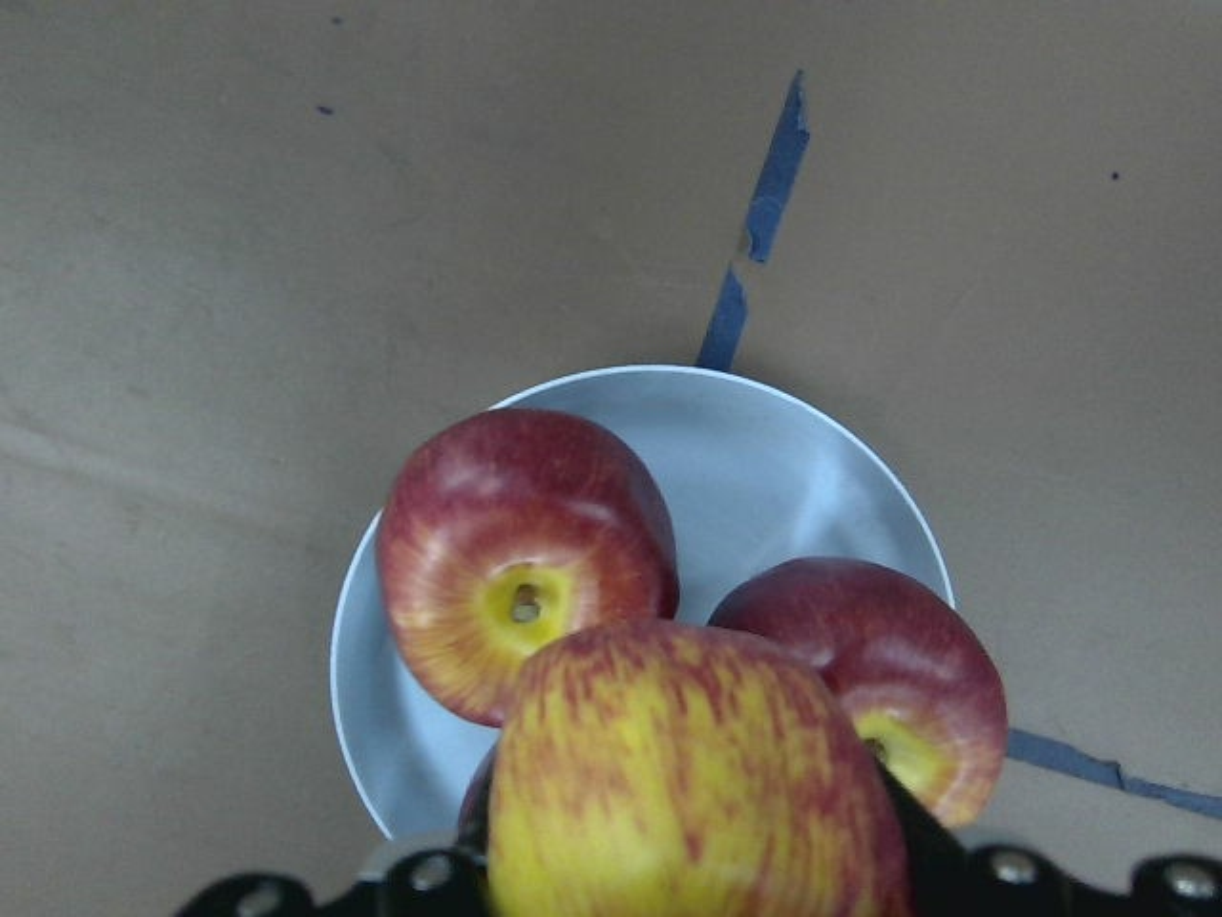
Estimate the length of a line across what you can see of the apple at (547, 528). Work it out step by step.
True span ~ 7.1 cm
Edges: (390, 627), (644, 468)
Span in the image = sqrt((644 - 390)**2 + (627 - 468)**2) = 300 px
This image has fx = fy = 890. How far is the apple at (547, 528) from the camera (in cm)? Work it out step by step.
Distance from the camera = focal length * true span / span in the image = 890 * 7.1 / 300 = 21.1 cm
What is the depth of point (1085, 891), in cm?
11.1
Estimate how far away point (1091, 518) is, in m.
0.278
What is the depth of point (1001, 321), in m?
0.265
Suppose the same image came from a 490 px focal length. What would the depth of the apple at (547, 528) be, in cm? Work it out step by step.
Distance from the camera = focal length * true span / span in the image = 490 * 7.1 / 300 = 11.6 cm
